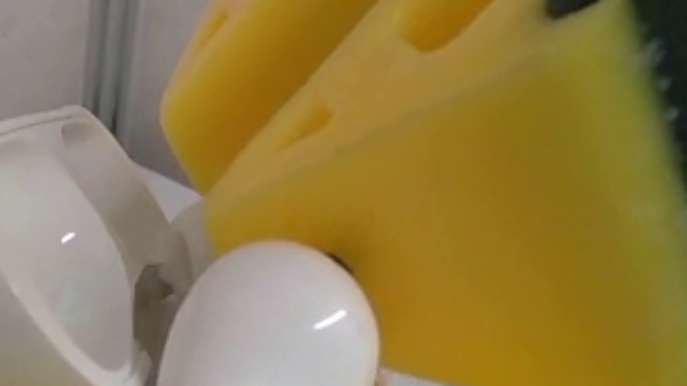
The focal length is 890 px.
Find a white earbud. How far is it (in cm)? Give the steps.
Position in the image: (270, 362)
Opposite edges: (163, 351), (377, 351)
Size in pixels = 377 − 163 = 214 px
Real size ≈ 1.6 cm
Depth = focal length × real size ÷ size in pixels = 890 × 1.6 ÷ 214 = 6.7 cm
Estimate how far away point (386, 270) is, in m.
0.07
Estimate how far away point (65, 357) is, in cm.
7.6
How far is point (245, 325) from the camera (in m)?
0.07
